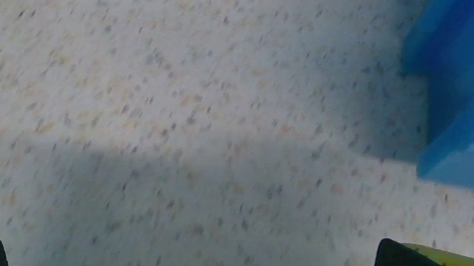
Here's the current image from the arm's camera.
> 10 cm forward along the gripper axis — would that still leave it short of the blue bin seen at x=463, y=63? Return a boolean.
false
